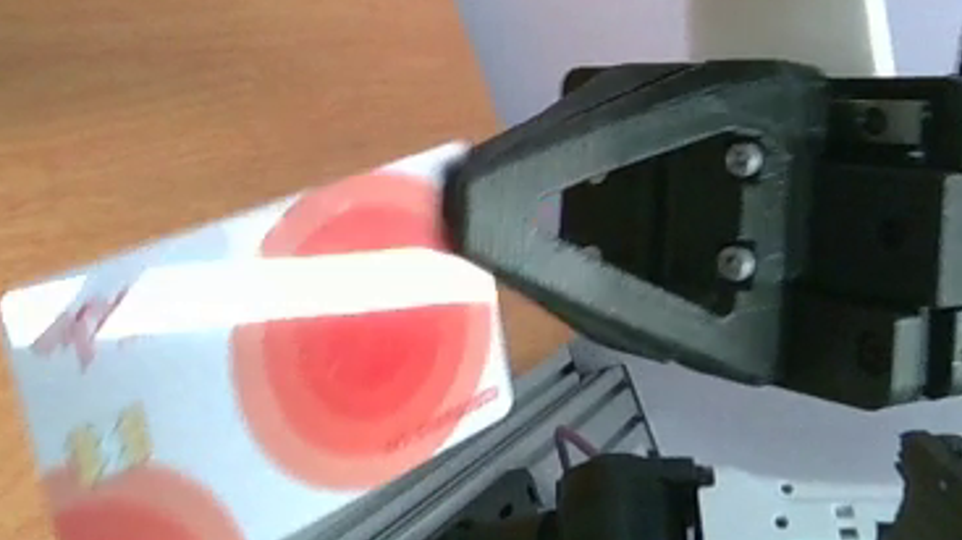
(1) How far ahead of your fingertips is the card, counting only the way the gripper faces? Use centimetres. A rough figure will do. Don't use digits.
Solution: Five centimetres
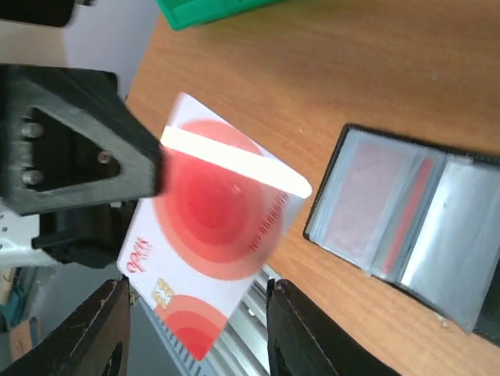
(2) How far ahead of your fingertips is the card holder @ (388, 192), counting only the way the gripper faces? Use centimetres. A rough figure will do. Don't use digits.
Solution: Sixteen centimetres
